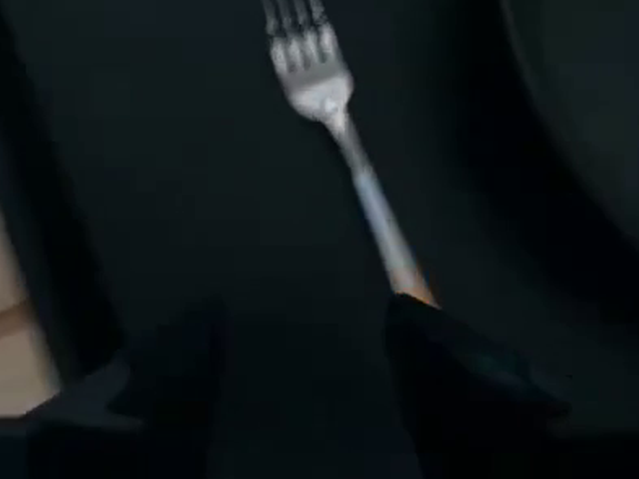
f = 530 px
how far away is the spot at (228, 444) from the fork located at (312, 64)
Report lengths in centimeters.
Approximately 13.2 centimeters.
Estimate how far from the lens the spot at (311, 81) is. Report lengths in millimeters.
About 184 millimeters.
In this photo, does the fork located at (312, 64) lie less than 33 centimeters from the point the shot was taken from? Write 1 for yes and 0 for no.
1
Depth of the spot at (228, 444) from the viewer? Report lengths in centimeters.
It's roughly 16.7 centimeters from the lens.
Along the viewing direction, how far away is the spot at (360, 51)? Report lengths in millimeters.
Looks like 188 millimeters.
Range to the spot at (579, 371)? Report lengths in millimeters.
Estimated at 180 millimeters.
